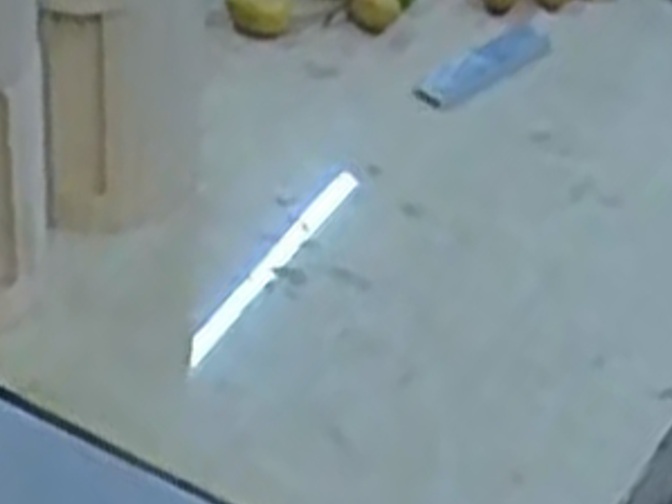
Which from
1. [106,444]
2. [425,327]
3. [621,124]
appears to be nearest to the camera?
[106,444]

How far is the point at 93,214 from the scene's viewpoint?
643 millimetres

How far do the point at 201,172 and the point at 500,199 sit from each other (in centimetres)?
12.1

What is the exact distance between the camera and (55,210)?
628 mm

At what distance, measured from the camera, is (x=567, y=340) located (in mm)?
623

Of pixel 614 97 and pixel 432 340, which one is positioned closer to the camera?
pixel 432 340

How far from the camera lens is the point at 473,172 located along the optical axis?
69.0 cm

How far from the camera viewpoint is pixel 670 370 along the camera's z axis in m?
0.608

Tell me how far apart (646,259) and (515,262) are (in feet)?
0.170

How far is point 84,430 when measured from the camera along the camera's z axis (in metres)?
0.566

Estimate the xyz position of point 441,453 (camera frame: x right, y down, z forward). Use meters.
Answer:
(0.036, 0.069, 0.574)

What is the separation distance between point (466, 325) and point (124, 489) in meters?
0.150

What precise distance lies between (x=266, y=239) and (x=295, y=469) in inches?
4.79

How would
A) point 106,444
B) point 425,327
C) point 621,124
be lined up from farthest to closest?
point 621,124 → point 425,327 → point 106,444

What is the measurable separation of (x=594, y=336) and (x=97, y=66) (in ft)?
0.681

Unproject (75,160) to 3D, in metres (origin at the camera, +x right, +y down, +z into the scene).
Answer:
(-0.097, -0.034, 0.625)

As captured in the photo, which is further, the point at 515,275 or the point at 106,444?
the point at 515,275

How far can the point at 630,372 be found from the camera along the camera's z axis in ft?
1.986

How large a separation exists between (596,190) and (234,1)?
196 millimetres

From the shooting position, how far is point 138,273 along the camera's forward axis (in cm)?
63.5

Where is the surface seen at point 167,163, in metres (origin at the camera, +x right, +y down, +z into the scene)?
(-0.066, -0.035, 0.659)

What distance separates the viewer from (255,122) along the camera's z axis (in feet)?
2.299
